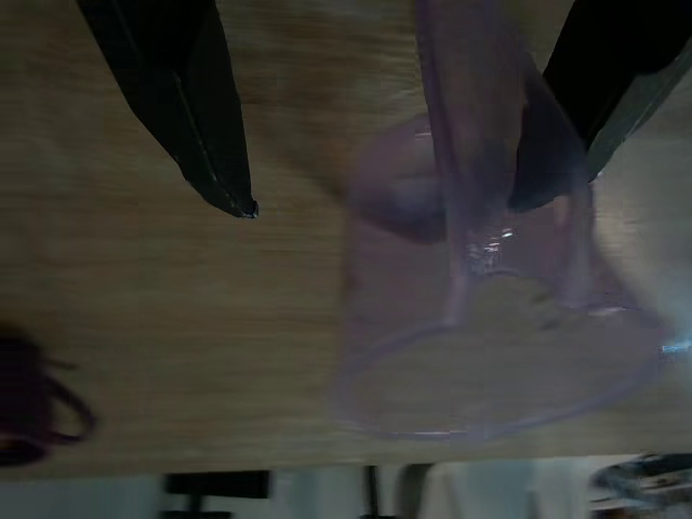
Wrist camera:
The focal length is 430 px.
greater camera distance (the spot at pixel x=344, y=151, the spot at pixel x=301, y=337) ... The spot at pixel x=301, y=337.
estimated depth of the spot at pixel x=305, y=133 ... 18.0cm.
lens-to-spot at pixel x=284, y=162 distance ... 19.1cm.
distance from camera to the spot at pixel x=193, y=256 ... 23.7cm.
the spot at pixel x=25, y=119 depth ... 16.5cm.
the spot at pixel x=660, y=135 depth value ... 19.5cm.
